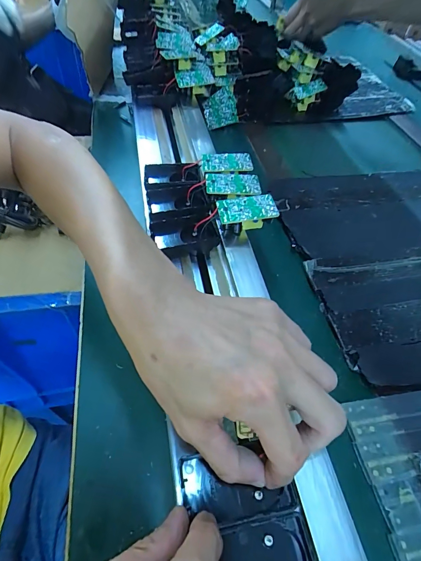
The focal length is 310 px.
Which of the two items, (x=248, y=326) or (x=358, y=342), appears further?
(x=358, y=342)

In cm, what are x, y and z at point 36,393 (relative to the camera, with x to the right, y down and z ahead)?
(-33.7, 21.8, 60.8)

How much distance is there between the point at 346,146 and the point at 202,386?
635mm

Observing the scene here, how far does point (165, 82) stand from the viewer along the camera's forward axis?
54.7 cm

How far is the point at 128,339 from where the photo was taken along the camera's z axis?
193mm

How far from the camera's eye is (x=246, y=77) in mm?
604

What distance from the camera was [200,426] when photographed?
180mm

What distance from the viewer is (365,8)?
64.5cm

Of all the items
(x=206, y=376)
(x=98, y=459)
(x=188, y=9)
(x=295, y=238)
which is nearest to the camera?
(x=206, y=376)

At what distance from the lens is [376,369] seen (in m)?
0.327

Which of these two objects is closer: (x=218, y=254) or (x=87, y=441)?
(x=87, y=441)

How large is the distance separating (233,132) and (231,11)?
0.921 metres

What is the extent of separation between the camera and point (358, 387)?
0.325 metres

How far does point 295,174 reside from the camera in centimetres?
52.8

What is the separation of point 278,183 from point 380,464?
39.2cm

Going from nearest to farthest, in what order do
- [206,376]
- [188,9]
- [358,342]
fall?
[206,376] → [358,342] → [188,9]

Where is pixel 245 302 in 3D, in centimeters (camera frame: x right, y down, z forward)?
(2.3, 1.4, 20.6)

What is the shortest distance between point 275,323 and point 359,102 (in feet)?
2.445

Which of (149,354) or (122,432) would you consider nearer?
(149,354)

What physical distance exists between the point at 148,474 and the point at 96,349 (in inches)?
5.28

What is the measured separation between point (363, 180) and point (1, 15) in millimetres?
554

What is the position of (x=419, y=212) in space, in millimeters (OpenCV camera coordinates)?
(327, -106, 492)

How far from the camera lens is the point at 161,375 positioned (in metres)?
0.178
